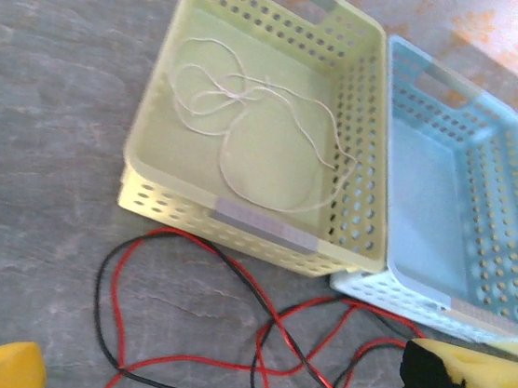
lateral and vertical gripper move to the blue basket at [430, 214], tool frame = 256 mm right and 110 mm down
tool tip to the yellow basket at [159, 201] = 184 mm
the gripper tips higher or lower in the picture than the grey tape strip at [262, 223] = lower
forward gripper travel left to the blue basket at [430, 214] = 339 mm
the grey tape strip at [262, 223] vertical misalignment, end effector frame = 33 mm down
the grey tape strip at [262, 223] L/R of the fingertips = right
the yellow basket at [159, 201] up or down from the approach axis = down
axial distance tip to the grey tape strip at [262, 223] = 150 mm
